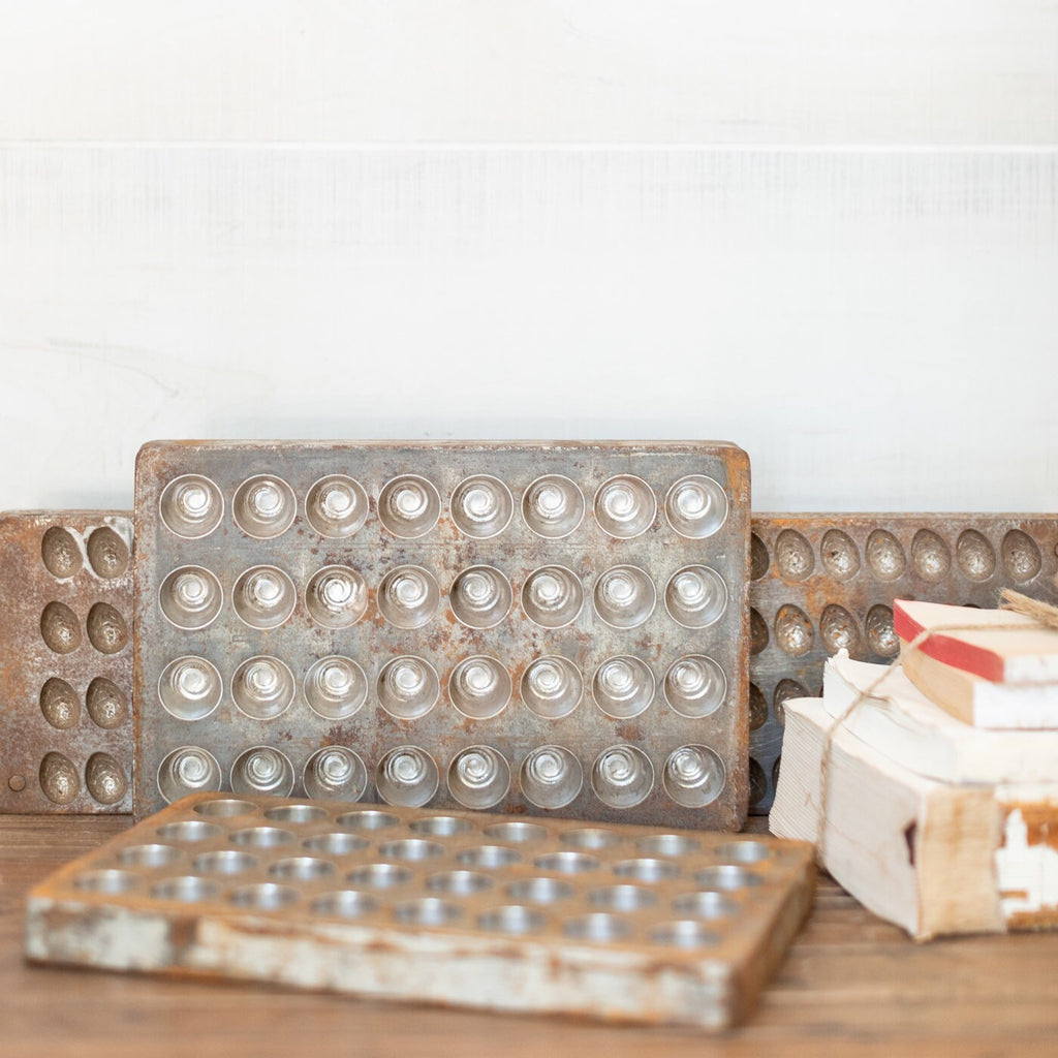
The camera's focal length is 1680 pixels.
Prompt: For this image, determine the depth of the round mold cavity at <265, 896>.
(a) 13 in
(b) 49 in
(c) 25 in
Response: (c) 25 in

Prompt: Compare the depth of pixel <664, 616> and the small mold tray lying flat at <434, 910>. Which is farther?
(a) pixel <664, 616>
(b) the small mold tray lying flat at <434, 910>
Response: (a) pixel <664, 616>

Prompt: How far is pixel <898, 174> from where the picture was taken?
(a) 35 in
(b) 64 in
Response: (a) 35 in

